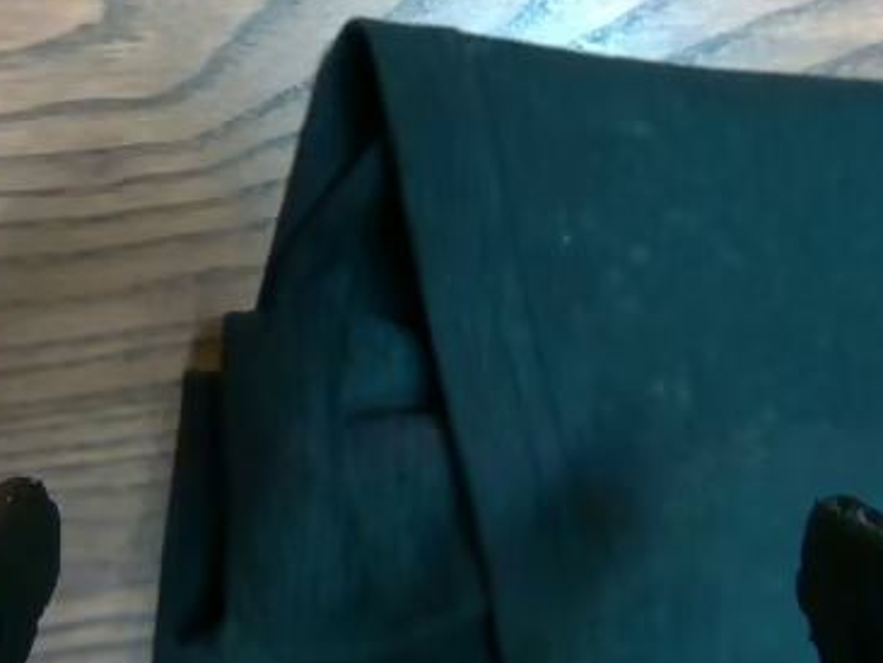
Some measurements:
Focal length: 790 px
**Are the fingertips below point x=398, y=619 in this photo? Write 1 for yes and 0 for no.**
0

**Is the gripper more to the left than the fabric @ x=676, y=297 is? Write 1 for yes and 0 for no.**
1

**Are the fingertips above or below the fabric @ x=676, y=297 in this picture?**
below

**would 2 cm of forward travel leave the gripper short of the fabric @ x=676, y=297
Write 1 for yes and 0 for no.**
1

